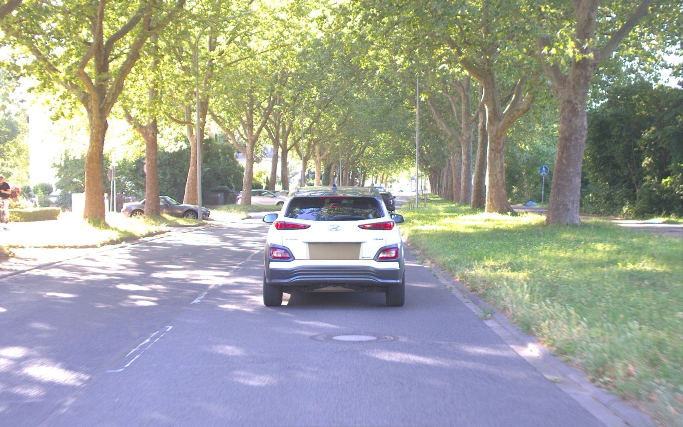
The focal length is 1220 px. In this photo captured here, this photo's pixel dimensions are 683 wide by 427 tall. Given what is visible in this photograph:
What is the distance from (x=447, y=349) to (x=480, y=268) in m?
9.11

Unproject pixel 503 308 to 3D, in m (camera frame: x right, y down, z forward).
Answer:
(2.00, 1.20, 14.83)

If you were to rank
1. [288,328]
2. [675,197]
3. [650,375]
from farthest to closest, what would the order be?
[675,197] > [288,328] > [650,375]

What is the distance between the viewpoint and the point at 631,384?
29.9ft

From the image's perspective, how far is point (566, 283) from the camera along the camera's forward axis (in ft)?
53.1

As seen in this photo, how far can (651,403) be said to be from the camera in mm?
8221

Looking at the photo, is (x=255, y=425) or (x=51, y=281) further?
(x=51, y=281)

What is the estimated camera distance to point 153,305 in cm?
1596

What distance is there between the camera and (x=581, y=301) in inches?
556

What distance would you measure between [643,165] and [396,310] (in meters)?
39.6

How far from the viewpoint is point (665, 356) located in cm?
979

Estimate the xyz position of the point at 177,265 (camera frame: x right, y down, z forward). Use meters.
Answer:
(-3.18, 1.11, 23.98)

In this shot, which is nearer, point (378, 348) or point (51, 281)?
point (378, 348)

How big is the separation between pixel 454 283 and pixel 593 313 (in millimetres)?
6518

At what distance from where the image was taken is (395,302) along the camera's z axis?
15060mm

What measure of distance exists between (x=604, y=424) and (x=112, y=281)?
1304 cm

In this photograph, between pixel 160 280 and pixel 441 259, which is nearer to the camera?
pixel 160 280

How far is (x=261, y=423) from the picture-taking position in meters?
8.01

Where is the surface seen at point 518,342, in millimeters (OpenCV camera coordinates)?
(1839, 1357, 12526)

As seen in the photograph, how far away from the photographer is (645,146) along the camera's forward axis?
52621 mm

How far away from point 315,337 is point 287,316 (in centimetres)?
212

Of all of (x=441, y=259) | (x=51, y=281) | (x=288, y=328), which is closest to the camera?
(x=288, y=328)

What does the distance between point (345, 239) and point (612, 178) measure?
144 ft
